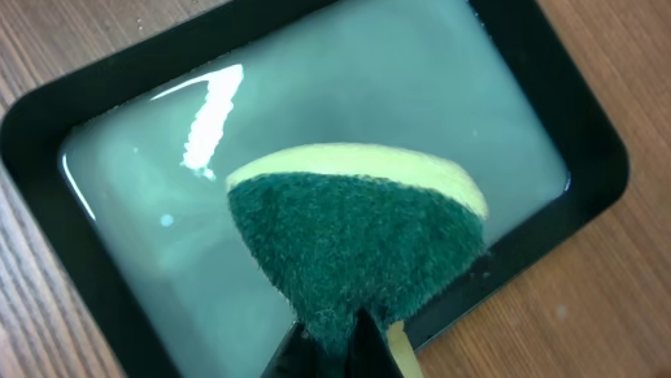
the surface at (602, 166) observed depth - 24 centimeters
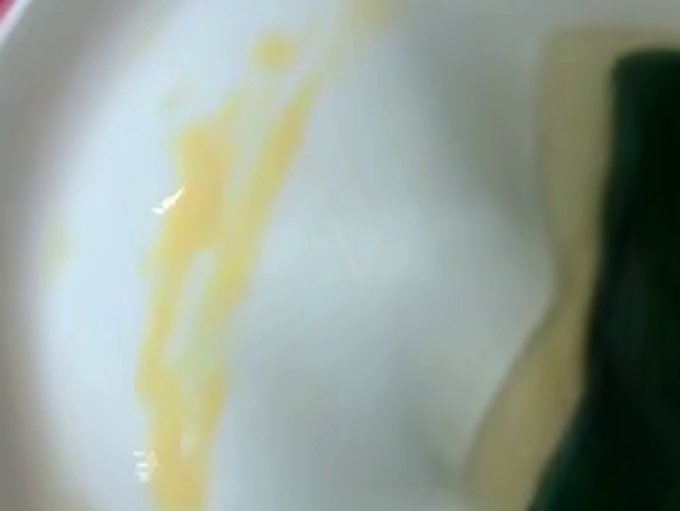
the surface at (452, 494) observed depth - 18 centimeters
